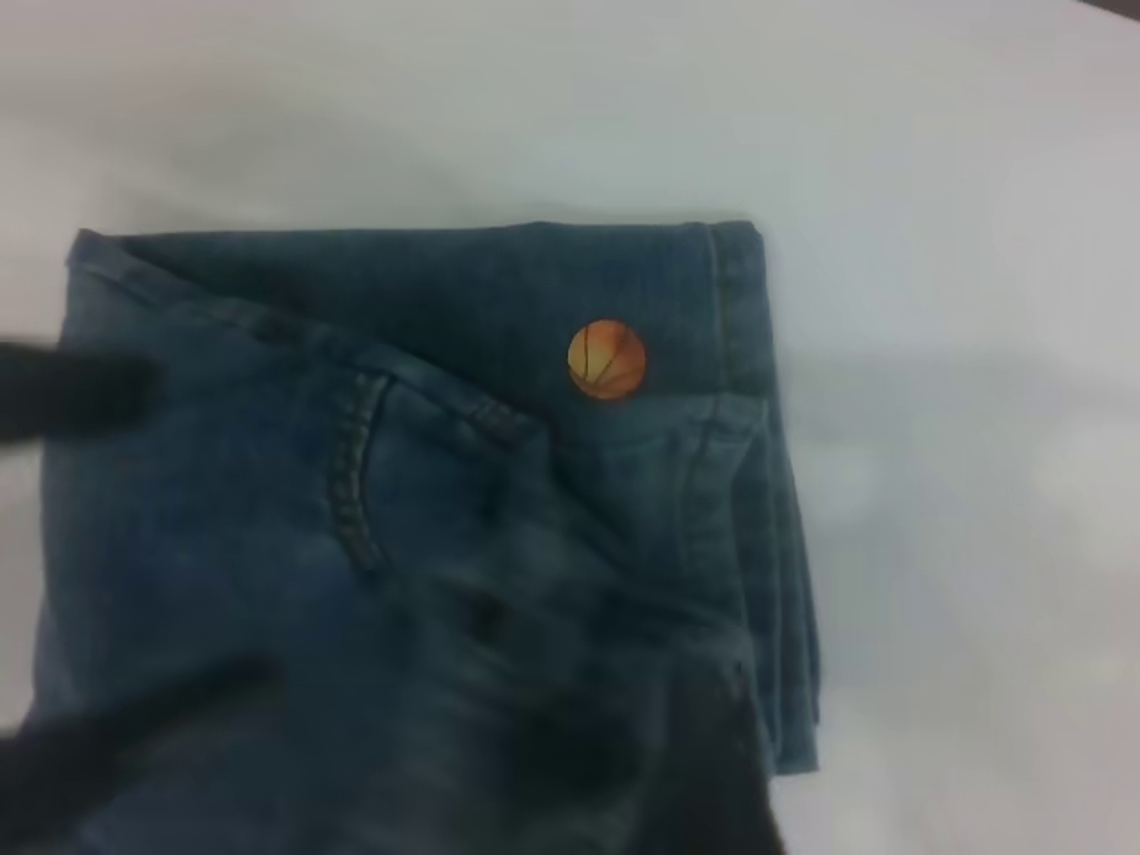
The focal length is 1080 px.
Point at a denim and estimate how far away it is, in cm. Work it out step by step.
Pixel: (512, 538)
Opposite edges: (45, 543), (802, 537)
Size in the image = √((802 - 45)² + (543 - 537)²) = 757 px
True size ≈ 25.0 cm
Distance = focal length · true size / size in the image = 1080 · 25.0 / 757 = 35.7 cm
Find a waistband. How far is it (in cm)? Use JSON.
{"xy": [488, 303], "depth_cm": 37.2}
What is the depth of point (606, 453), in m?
0.357
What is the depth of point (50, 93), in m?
0.405
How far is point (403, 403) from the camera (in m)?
0.354
